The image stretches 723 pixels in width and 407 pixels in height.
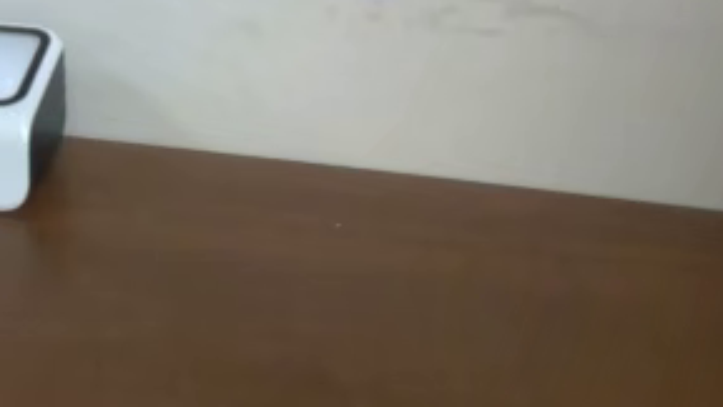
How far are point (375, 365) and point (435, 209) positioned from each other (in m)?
0.199

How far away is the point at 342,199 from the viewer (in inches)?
23.06

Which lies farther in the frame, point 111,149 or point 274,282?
point 111,149

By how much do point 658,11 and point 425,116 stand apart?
176mm

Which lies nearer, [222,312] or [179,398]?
[179,398]

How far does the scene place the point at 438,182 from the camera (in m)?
0.632

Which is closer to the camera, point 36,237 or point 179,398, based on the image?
point 179,398

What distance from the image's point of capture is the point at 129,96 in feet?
2.033

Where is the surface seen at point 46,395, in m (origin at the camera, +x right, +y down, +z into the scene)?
(-0.145, 0.088, 0.362)

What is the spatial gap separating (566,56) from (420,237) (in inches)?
6.86

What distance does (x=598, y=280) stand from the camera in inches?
20.65

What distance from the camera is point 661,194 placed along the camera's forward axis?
642 mm

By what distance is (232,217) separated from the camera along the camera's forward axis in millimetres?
542

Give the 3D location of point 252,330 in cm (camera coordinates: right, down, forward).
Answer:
(-5.9, 6.8, 43.0)

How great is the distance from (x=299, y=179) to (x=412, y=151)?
0.298 ft

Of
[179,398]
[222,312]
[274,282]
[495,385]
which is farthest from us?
[274,282]

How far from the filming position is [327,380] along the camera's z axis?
397 mm

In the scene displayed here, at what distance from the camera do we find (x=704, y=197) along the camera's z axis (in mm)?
641

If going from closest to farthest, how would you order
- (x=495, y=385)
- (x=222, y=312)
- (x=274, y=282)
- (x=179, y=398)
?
(x=179, y=398), (x=495, y=385), (x=222, y=312), (x=274, y=282)

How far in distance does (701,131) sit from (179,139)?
393 millimetres

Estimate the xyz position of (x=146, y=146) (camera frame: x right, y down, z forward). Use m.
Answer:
(-0.168, -0.044, 0.630)

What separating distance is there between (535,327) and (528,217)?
0.146 meters

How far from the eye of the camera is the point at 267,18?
593 millimetres
